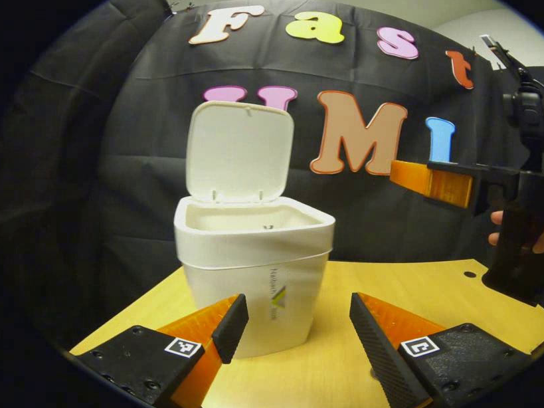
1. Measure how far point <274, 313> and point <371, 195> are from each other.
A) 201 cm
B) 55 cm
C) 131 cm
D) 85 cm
B
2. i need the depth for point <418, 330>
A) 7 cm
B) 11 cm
A
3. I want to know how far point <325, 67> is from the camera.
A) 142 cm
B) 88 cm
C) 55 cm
C
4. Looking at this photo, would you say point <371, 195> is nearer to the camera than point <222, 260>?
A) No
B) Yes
A
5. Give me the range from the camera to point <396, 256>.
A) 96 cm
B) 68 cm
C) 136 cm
B
